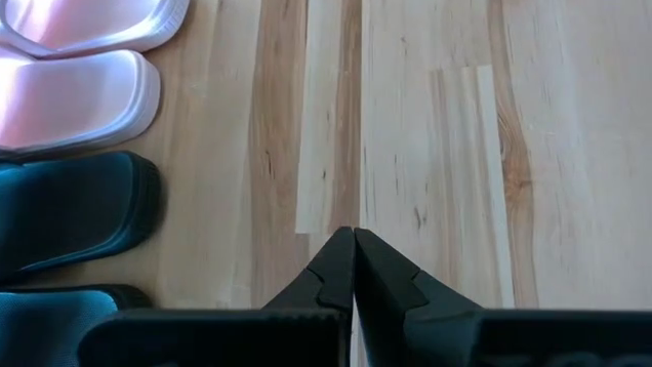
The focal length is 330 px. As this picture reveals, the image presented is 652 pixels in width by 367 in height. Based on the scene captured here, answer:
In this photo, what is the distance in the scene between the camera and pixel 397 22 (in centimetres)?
24.8

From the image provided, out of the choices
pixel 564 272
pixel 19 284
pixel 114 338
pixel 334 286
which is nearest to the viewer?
pixel 114 338

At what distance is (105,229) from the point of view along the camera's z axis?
0.799ft

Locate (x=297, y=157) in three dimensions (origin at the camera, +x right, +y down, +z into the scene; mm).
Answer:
(-20, -19, 241)

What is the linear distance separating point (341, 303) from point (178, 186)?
236 millimetres

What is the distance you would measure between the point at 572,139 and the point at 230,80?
9.75 inches

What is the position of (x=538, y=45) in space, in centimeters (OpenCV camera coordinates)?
(14.0, -9.1, 21.6)

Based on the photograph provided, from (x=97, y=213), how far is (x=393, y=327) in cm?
26.1

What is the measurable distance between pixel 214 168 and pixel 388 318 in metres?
0.217

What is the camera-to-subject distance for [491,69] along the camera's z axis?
0.723 ft

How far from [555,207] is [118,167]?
0.989ft

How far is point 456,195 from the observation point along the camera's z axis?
0.206m

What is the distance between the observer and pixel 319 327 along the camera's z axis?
1.36 inches

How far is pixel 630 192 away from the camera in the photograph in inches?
7.20

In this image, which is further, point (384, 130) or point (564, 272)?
point (384, 130)

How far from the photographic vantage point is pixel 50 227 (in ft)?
0.851

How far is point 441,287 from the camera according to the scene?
2.63 inches

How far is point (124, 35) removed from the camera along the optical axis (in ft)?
0.942

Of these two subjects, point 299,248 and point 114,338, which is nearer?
point 114,338

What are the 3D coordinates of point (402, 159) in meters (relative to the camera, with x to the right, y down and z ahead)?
(0.051, -0.016, 0.221)

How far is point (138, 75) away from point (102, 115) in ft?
0.149

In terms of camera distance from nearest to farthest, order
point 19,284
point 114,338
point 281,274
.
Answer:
1. point 114,338
2. point 281,274
3. point 19,284

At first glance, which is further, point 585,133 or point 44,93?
point 44,93
